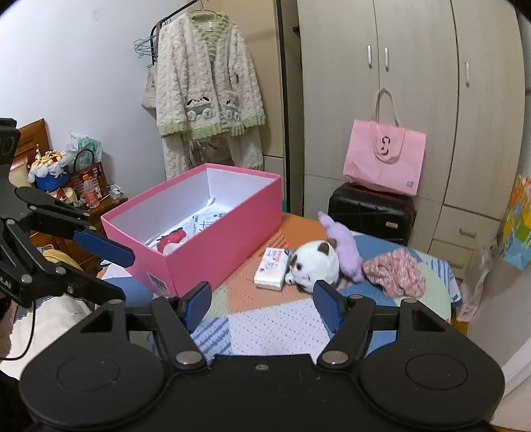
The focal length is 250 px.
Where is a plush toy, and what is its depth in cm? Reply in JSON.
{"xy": [347, 252], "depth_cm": 35.5}
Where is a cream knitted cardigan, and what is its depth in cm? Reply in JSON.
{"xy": [198, 104], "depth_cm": 97.7}
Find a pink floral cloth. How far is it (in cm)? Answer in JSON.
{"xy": [395, 270], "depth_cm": 33.6}
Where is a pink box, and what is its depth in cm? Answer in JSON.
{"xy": [216, 251], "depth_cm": 35.5}
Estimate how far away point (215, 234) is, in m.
0.343
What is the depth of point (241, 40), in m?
0.977
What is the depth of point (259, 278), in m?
0.366
